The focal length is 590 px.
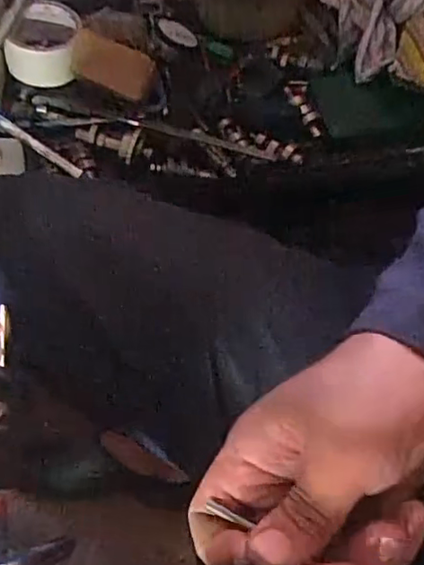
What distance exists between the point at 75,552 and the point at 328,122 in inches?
25.44

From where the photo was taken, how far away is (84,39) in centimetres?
65.6

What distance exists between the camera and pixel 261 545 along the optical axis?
22.8 cm

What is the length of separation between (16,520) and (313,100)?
2.168 feet

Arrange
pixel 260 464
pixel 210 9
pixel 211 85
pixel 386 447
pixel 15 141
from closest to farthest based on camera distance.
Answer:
pixel 386 447 → pixel 260 464 → pixel 15 141 → pixel 211 85 → pixel 210 9

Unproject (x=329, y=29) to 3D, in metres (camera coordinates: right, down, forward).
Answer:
(0.145, -0.315, 0.774)

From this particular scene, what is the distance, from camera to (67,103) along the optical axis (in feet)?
2.237

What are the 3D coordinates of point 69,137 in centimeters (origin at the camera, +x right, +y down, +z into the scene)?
(-16.3, -16.3, 67.7)

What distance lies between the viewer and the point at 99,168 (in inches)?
25.68

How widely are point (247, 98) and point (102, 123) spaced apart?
0.556 ft

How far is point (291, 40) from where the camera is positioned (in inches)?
30.80

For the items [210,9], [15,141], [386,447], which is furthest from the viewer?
[210,9]

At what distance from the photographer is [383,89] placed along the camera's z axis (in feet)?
2.369

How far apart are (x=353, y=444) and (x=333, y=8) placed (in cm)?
68.9

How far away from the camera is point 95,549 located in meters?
0.791

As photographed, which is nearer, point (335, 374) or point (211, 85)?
point (335, 374)

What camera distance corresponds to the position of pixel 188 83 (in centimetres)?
69.8

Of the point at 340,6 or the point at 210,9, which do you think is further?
the point at 210,9

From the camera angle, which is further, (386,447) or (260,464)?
(260,464)

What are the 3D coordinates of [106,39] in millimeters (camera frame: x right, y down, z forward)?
(-117, -265, 662)

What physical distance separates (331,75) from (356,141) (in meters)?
0.105

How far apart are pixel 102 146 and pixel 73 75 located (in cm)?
9.0

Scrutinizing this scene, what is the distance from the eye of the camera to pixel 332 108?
71.2cm
